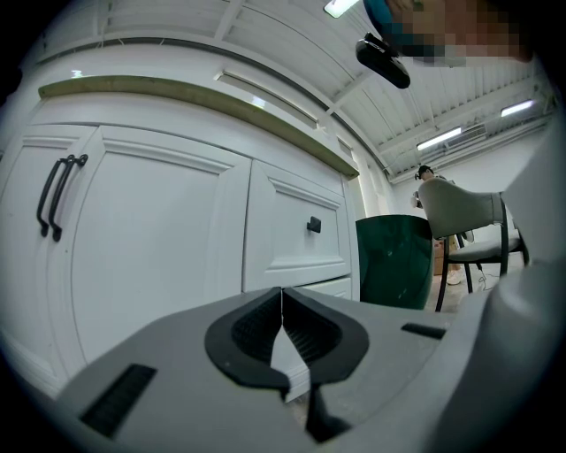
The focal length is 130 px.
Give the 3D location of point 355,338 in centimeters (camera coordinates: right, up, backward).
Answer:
(3.3, -5.0, -4.4)

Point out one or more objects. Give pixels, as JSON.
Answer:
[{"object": "cabinet door", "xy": [149, 248]}]

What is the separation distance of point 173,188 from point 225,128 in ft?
0.484

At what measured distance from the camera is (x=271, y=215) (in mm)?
228

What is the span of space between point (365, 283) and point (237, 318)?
98.0cm

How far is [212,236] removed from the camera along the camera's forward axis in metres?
0.171

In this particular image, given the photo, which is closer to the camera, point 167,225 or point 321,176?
point 167,225

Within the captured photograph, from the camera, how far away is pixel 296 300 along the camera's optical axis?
85mm

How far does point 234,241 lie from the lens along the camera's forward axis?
186mm

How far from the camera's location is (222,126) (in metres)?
0.205

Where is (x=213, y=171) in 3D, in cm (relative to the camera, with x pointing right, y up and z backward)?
(-10.5, 8.5, -18.7)

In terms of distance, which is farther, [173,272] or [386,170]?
[386,170]

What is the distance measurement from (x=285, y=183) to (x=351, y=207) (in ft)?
0.867

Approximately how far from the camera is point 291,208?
0.860 feet

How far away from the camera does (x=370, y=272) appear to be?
742 mm

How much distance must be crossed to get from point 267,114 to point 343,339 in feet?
1.108

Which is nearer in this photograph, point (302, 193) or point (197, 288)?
point (197, 288)

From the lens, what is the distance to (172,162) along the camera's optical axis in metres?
0.154
